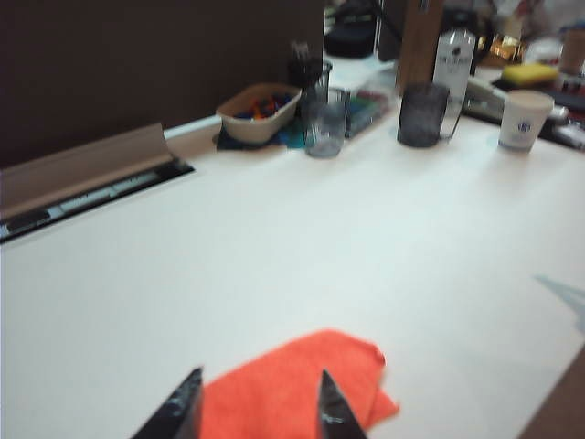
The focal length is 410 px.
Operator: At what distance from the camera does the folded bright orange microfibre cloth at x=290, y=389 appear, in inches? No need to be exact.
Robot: About 14 in.
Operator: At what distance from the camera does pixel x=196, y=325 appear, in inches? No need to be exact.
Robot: About 17 in.
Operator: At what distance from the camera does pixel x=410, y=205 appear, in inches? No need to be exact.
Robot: About 23 in.
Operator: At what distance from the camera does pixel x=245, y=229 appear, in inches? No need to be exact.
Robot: About 22 in.
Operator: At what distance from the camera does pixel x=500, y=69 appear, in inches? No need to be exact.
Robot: About 42 in.
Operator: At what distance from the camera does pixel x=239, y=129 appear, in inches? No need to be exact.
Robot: About 28 in.
